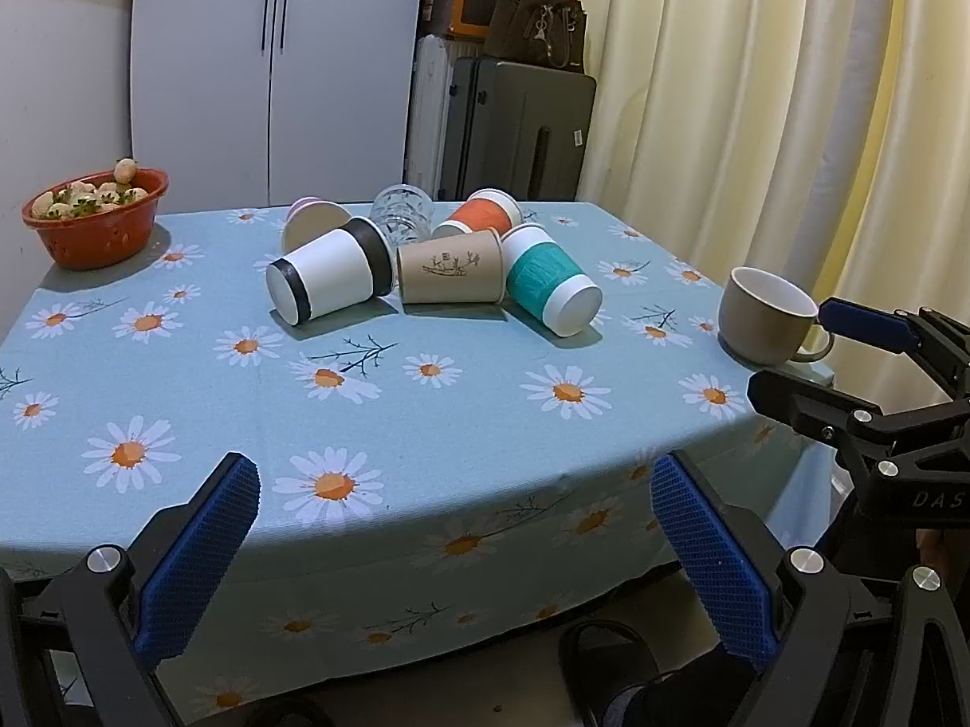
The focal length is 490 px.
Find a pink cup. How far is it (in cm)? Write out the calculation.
Pixel: (313, 216)
Opposite edges: (282, 233), (337, 204)
Apparent size = √((337 − 282)² + (233 − 204)²) = 62 px
Real size ≈ 5.8 cm
Depth = focal length × real size / apparent size = 490 × 5.8 / 62 = 45.8 cm
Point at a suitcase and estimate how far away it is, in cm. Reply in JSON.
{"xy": [516, 131], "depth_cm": 132.6}
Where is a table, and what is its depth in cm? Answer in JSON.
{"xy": [265, 418], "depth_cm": 29.6}
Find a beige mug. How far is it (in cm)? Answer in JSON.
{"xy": [767, 316], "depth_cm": 38.4}
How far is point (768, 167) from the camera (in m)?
0.88
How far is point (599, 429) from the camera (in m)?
0.33
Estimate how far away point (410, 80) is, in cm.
162.4
